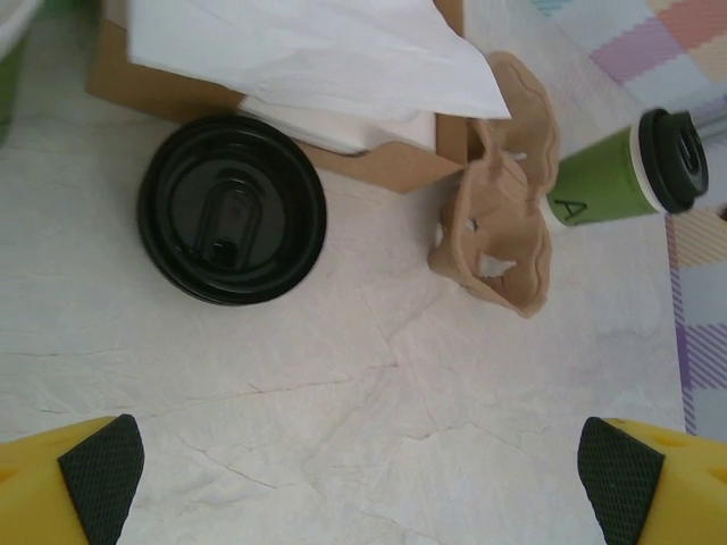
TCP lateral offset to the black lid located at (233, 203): Left: 6.3 cm.
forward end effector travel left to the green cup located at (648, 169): 27.4 cm.
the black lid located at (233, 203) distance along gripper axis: 15.0 cm.
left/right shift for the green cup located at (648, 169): Right: 22.5 cm.
